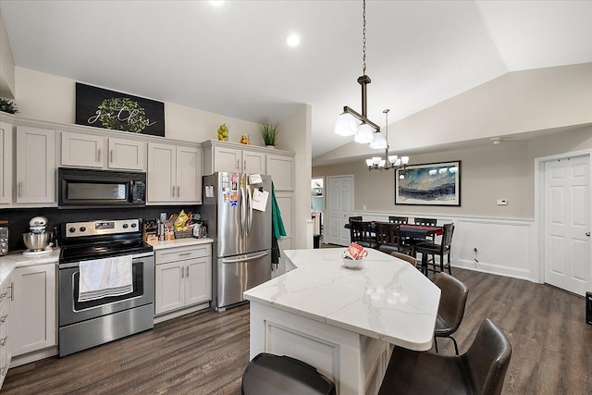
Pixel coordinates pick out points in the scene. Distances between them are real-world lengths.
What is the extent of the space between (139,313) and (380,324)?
261 centimetres

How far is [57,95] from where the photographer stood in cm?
275

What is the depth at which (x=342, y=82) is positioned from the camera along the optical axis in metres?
3.59

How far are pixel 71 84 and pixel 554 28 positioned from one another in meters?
5.19

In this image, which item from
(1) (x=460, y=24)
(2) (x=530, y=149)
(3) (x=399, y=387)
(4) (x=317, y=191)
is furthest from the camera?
(4) (x=317, y=191)

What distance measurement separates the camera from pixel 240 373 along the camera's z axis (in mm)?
2115

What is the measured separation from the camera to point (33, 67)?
260 cm

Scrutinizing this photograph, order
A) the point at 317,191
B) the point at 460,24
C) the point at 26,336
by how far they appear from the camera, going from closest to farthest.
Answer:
1. the point at 26,336
2. the point at 460,24
3. the point at 317,191

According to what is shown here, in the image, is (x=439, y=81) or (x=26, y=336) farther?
(x=439, y=81)

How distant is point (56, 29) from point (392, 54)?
11.0 ft

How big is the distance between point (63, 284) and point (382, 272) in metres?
2.70

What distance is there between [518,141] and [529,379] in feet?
12.8

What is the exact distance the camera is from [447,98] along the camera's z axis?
14.8 feet

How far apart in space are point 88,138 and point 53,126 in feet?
0.90

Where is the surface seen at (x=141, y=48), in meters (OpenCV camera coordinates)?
(-1.50, -1.45, 2.55)

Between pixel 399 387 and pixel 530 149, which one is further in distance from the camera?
pixel 530 149

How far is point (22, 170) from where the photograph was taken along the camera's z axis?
238 cm

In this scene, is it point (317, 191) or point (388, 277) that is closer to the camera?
point (388, 277)

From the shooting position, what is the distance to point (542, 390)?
192 centimetres

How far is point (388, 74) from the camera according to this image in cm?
355

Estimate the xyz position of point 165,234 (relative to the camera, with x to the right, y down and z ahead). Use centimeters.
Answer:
(-164, 46, 329)

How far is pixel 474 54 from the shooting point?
3.37 metres

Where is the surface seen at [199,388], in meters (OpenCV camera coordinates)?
(-0.72, 1.42, 1.95)
